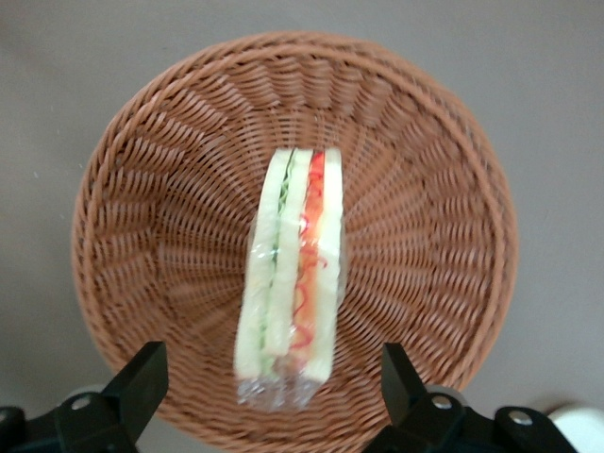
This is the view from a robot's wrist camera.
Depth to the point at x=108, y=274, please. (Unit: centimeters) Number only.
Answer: 25.4
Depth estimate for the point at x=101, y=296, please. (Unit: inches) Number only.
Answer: 9.8
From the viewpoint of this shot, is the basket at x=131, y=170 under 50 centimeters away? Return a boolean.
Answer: True
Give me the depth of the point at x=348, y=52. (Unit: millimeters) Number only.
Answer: 217
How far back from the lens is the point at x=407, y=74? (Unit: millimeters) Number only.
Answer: 218
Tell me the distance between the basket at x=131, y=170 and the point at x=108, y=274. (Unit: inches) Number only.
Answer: 2.9
